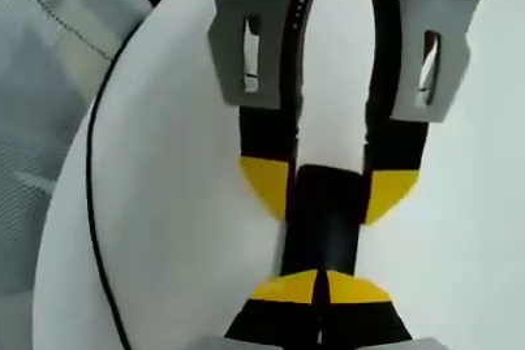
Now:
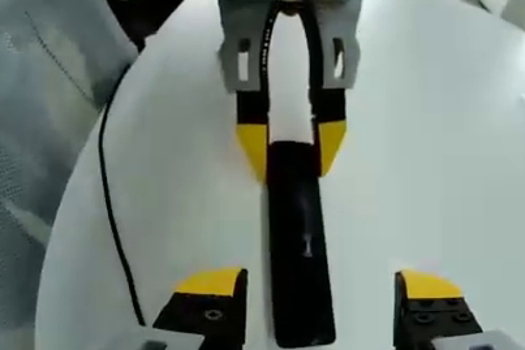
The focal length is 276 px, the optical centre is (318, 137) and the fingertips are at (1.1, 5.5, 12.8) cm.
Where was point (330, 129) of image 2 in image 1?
[392, 177]
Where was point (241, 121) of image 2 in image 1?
[246, 152]
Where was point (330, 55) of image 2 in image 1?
[414, 60]
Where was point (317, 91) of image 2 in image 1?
[380, 115]
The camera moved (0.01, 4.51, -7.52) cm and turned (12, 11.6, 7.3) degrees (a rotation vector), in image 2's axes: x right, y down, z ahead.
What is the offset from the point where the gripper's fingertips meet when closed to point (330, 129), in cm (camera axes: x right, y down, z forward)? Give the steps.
Match in image 1: (392, 177)
Lens distortion: small
Corrected for the turn = (392, 177) rotated by (-12, -11.6, -7.3) degrees = (345, 230)
Shift in y = 230 − 129 = 101 px
Pixels from centre = 230 − 137 = 93 px
Depth = (focal length × move down − pixels from centre × move ahead) ÷ shift = (276 × 4.51 − 93 × (-7.52)) ÷ 101 = (1244.76 − (-699.36)) ÷ 101 = 1944.12 ÷ 101 = 19.2 cm
Right of the camera = (x − centre x) × depth ÷ focal length = (330 − 318) × 19.2 ÷ 276 = 0.8 cm
Down from the camera = (y − centre y) × depth ÷ focal length = (129 − 137) × 19.2 ÷ 276 = -0.6 cm
From the fingertips = (right, down, depth) − fingertips = (0.8, -0.6, 19.2) − (1.1, 5.5, 12.8) = (-0.3, -6.1, 6.4) cm
If I closed now, would that point be between the fingertips? no
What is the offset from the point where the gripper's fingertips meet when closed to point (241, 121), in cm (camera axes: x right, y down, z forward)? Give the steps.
Match in image 1: (246, 152)
Lens distortion: small
Corrected for the turn = (246, 152) rotated by (-12, -11.6, -7.3) degrees = (185, 229)
Shift in y = 229 − 121 = 108 px
Pixels from centre = 229 − 137 = 92 px
Depth = (focal length × move down − pixels from centre × move ahead) ÷ shift = (276 × 4.51 − 92 × (-7.52)) ÷ 108 = (1244.76 − (-691.84)) ÷ 108 = 1936.6 ÷ 108 = 17.9 cm
Right of the camera = (x − centre x) × depth ÷ focal length = (241 − 318) × 17.9 ÷ 276 = -5.0 cm
Down from the camera = (y − centre y) × depth ÷ focal length = (121 − 137) × 17.9 ÷ 276 = -1.0 cm
From the fingertips = (right, down, depth) − fingertips = (-5.0, -1.0, 17.9) − (1.1, 5.5, 12.8) = (-6.1, -6.5, 5.1) cm
If I closed now, would that point be between the fingertips? no
